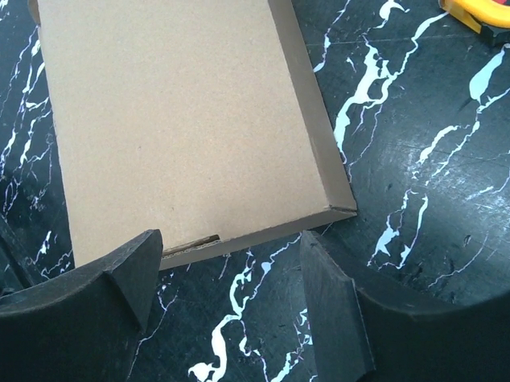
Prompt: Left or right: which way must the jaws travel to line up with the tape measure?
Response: right

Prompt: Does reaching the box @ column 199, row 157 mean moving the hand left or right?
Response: left

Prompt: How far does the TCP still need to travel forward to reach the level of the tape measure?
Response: 0.085 m

